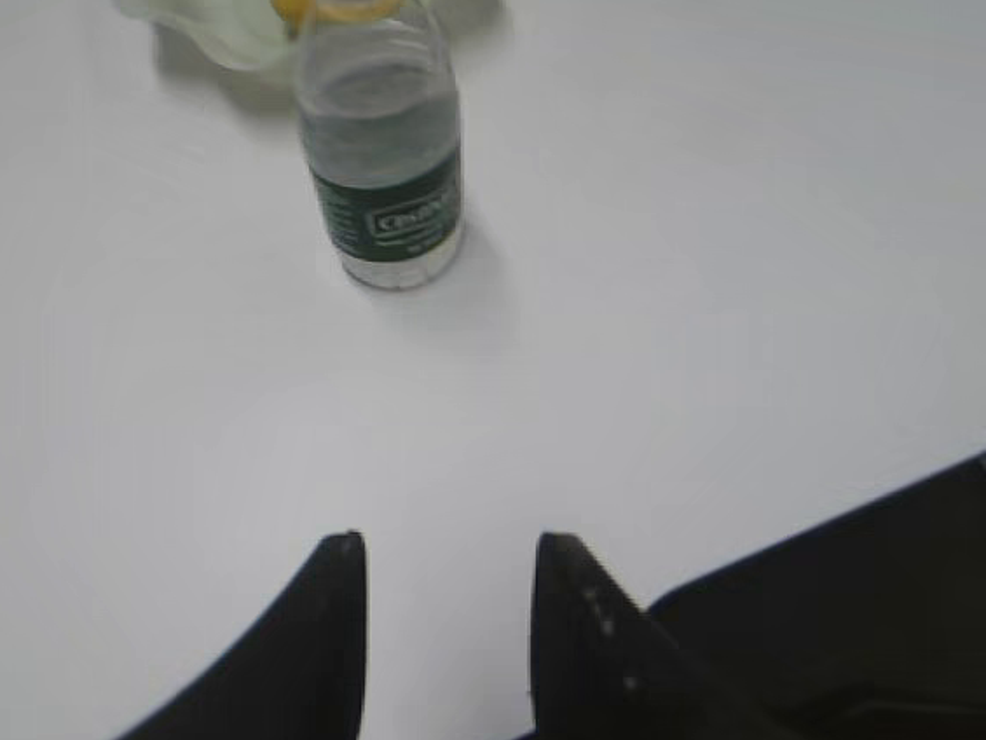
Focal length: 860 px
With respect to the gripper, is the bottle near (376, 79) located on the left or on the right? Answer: left
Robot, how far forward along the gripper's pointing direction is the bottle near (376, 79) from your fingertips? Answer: about 8 in
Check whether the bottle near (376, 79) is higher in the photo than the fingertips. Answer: yes
